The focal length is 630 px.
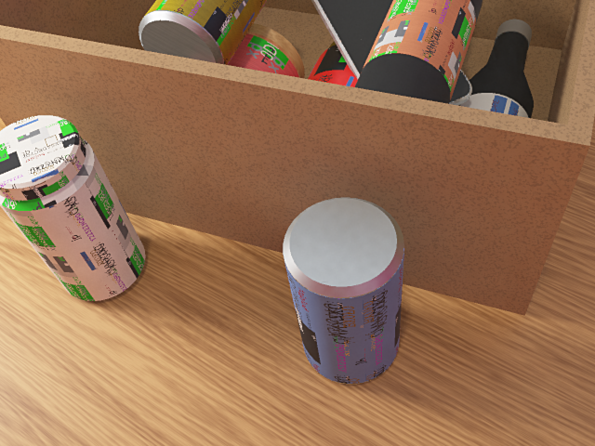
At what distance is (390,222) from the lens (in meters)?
0.343

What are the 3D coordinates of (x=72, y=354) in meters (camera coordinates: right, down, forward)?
(-0.160, 0.094, 0.454)

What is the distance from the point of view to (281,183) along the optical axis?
415 millimetres

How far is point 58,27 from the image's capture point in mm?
498

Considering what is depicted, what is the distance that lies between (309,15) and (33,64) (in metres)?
0.330

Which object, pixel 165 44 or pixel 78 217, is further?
pixel 165 44

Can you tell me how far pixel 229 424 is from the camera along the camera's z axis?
411 mm

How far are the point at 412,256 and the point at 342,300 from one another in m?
0.117

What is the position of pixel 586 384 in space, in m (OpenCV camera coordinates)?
(0.185, 0.104, 0.401)

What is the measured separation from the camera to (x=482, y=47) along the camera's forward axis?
1.973 ft

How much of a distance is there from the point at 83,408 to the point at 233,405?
0.103 meters

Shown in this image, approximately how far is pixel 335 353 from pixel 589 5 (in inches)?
9.93

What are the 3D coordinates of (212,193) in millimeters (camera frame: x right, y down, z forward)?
(-61, -21, 456)

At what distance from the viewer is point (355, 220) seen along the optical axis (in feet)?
1.137

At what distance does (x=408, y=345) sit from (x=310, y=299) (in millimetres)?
124

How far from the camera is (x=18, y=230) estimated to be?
0.528 metres

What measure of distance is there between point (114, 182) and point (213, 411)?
7.66 inches

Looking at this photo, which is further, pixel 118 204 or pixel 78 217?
pixel 118 204

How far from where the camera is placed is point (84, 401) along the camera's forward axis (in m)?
0.431

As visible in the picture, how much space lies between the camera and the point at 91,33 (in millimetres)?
536
